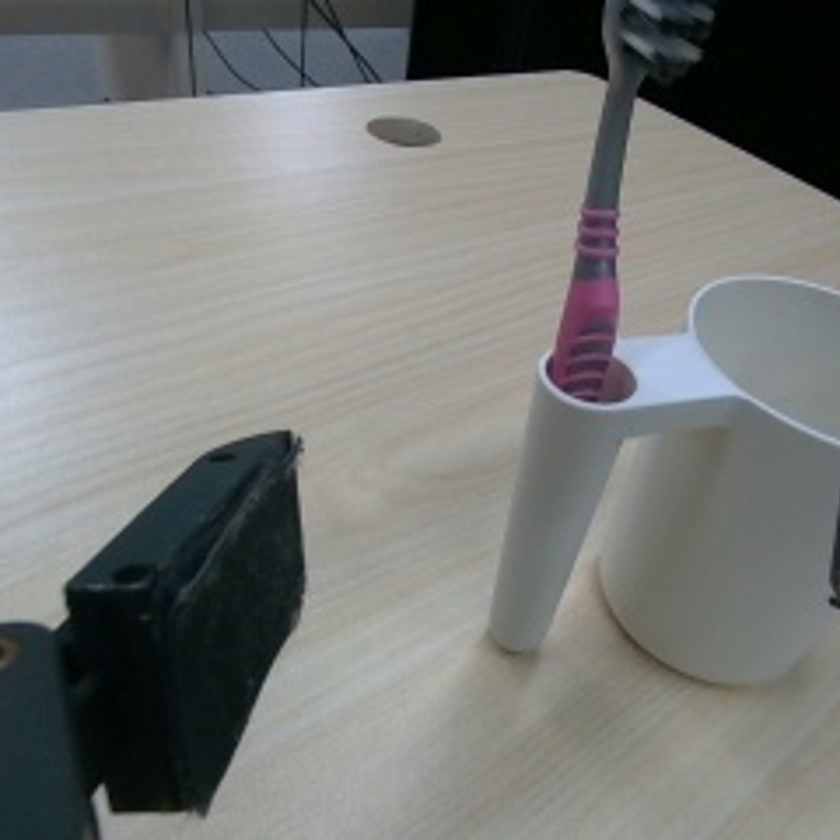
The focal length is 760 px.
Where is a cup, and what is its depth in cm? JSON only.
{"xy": [792, 365], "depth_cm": 22.7}
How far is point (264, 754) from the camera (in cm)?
18.5
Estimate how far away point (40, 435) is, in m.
0.246
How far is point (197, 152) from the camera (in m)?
0.421
